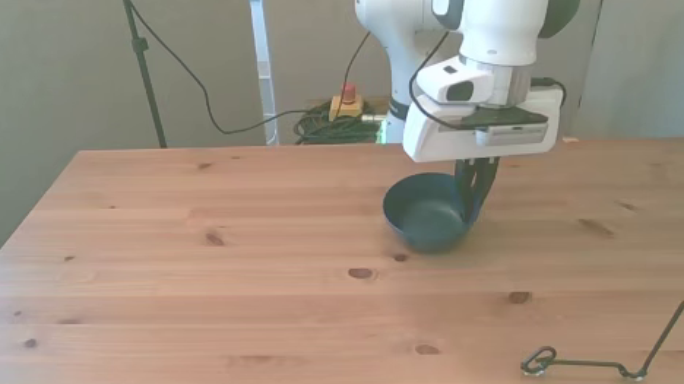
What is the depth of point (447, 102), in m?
0.640
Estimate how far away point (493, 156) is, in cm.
71.9
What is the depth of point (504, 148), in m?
0.709
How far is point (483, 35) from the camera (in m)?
0.624
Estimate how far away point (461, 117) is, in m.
0.671
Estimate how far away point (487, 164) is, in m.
0.723
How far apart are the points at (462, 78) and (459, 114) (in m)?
0.043
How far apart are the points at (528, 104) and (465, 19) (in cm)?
13.0
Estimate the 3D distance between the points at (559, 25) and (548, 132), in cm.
13.0
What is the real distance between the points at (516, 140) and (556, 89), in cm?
7.9
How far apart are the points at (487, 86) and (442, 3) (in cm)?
12.1
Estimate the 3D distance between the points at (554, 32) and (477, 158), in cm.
18.4
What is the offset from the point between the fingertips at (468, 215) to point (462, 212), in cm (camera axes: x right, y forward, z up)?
-0.9, -0.6, 0.4
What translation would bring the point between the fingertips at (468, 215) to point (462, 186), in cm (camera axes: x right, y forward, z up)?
-1.4, -2.9, 3.9
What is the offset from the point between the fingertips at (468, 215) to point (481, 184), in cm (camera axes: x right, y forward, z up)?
0.9, -3.3, 4.1
